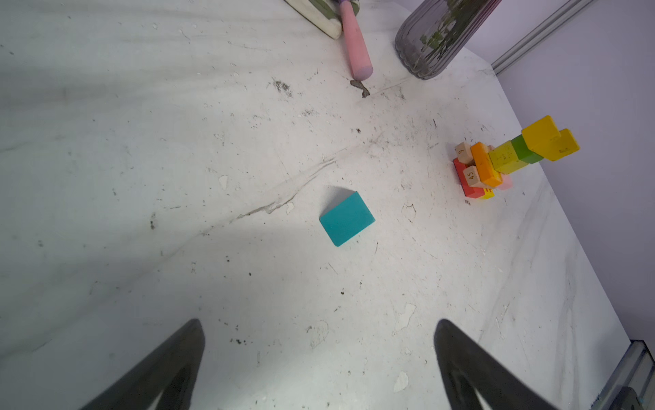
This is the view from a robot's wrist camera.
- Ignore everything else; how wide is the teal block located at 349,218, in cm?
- Just about 3 cm.
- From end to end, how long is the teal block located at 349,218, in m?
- close to 0.04 m
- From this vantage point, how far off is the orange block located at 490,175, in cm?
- The camera is 32 cm from the orange block located at 490,175.
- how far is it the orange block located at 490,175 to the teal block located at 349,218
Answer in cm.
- About 24 cm, straight-line.
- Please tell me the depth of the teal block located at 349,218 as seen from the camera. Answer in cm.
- 20 cm.
